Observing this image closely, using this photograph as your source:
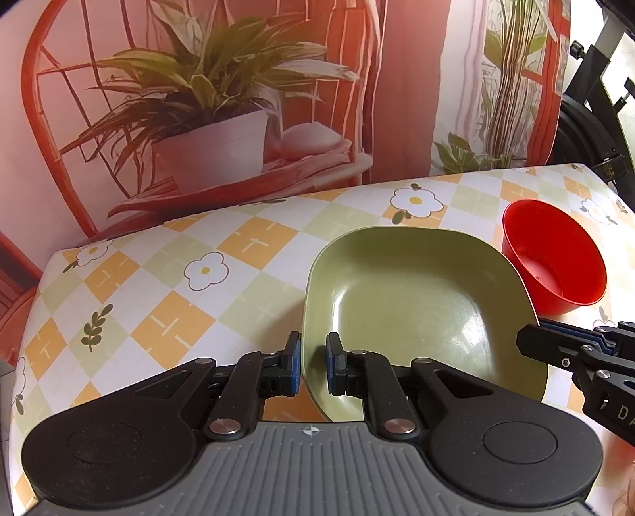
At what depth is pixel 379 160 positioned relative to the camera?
1.414 ft

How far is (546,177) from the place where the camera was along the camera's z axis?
33.2 centimetres

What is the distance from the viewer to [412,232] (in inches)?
7.51

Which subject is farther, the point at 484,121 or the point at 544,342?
the point at 484,121

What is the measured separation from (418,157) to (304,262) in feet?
1.053

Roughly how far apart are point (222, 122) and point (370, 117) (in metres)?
0.204

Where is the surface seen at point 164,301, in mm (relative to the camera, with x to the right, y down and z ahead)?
(-126, 29, 231)

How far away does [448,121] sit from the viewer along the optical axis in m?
0.407

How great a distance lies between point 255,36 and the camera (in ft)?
0.766

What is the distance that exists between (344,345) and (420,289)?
0.066 metres

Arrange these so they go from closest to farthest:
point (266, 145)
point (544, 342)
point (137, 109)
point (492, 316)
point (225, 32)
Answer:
1. point (544, 342)
2. point (492, 316)
3. point (225, 32)
4. point (137, 109)
5. point (266, 145)

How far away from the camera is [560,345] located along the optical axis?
117 millimetres

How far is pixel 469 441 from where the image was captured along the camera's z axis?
4.8cm

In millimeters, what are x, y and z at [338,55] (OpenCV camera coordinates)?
(32, -251, 283)

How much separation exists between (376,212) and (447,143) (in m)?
0.273

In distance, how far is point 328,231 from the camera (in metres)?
0.274

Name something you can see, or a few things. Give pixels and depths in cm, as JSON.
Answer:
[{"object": "green plate", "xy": [413, 313], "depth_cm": 17.8}, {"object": "checked tablecloth", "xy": [167, 301], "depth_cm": 23.1}]

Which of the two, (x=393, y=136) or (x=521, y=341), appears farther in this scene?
(x=393, y=136)
